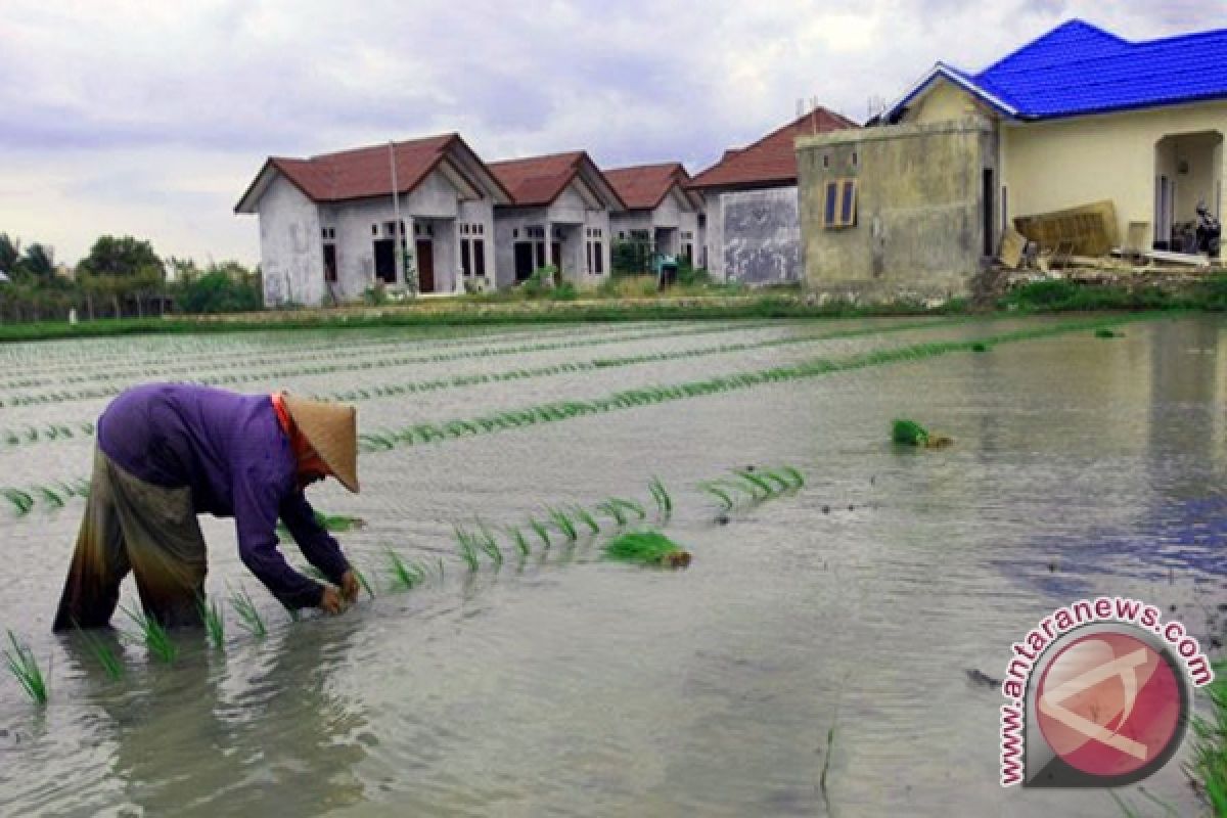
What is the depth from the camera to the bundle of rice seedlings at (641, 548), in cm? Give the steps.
Opposite edges: (604, 546), (691, 555)
Actual size across the view: about 35.4 cm
Apparent size = sqrt((691 - 604)^2 + (555 - 546)^2) = 87 px
Focal length: about 1090 px
Depth = focal length * actual size / apparent size = 1090 * 35.4 / 87 = 443.5 cm
